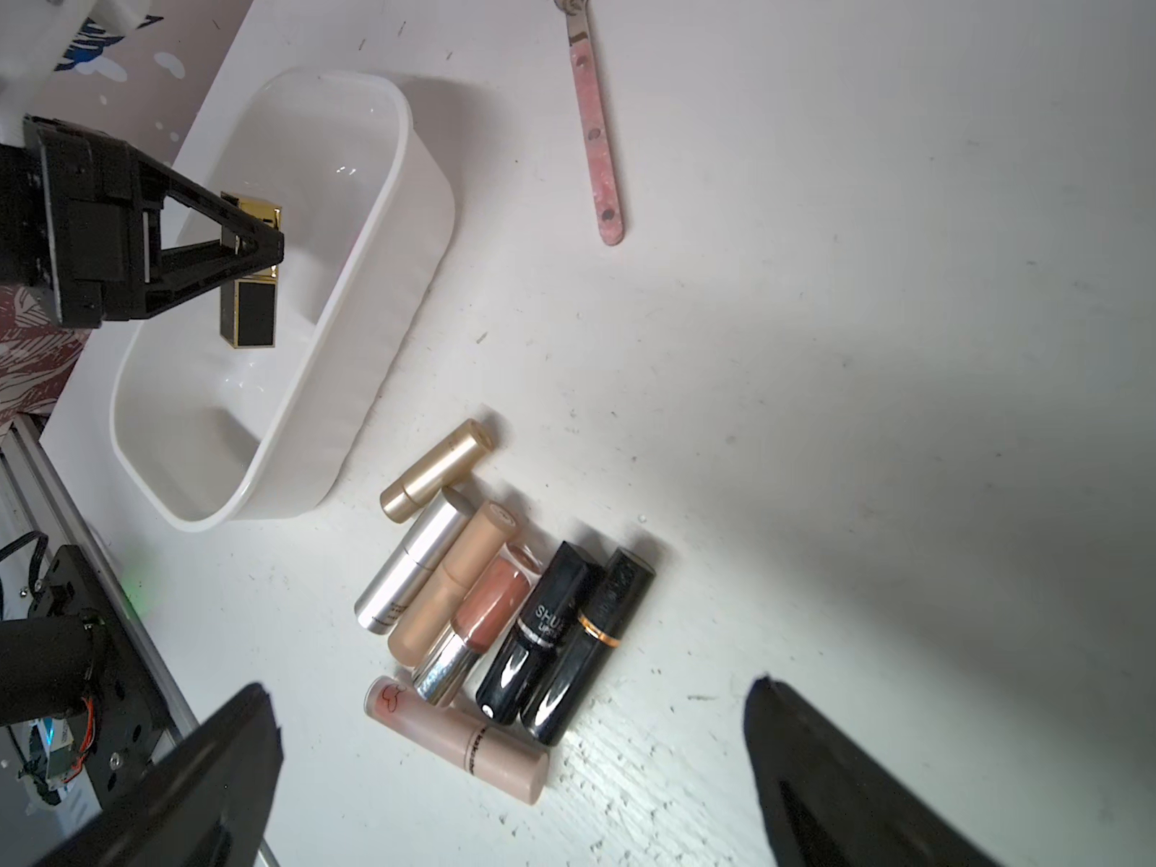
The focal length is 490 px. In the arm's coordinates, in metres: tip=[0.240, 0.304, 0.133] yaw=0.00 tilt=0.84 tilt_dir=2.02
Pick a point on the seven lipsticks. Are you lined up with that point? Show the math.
Seven lipsticks: pixel (491, 615)
Spot straight below the gripper: (641, 639)
Offset right in the picture ≈ -0.062 m
Offset up in the picture ≈ 0.007 m
Picture right, in the arm's axes = (cos(yaw), sin(yaw)) = (cos(0.00), sin(0.00)) = (1.000, 0.000)
Picture up, in the arm's axes = (-sin(yaw), cos(yaw)) = (0.000, 1.000)
Move = offset right · picture right + offset up · picture up = -0.062 · (1.000, 0.000) + 0.007 · (0.000, 1.000) = (-0.062, 0.007) m
Goal = tip + move = (0.240, 0.304) + (-0.062, 0.007) = (0.178, 0.311) m
Length of the move = √((-0.062)² + 0.007²) = 0.062 m
Lined up (within 0.02 m)? 0.062 ≥ 0.02, so no
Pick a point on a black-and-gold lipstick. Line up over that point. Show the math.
Black-and-gold lipstick: pixel (249, 316)
Spot straight below the gripper: (641, 639)
Offset right in the picture ≈ -0.192 m
Offset up in the picture ≈ 0.150 m
Picture right, in the arm's axes = (cos(yaw), sin(yaw)) = (cos(0.00), sin(0.00)) = (1.000, 0.000)
Picture up, in the arm's axes = (-sin(yaw), cos(yaw)) = (0.000, 1.000)
Move = offset right · picture right + offset up · picture up = -0.192 · (1.000, 0.000) + 0.150 · (0.000, 1.000) = (-0.192, 0.150) m
Goal = tip + move = (0.240, 0.304) + (-0.192, 0.150) = (0.048, 0.454) m
Length of the move = √((-0.192)² + 0.150²) = 0.244 m
Lined up to begin with (within 0.02 m)? 0.244 ≥ 0.02, so no
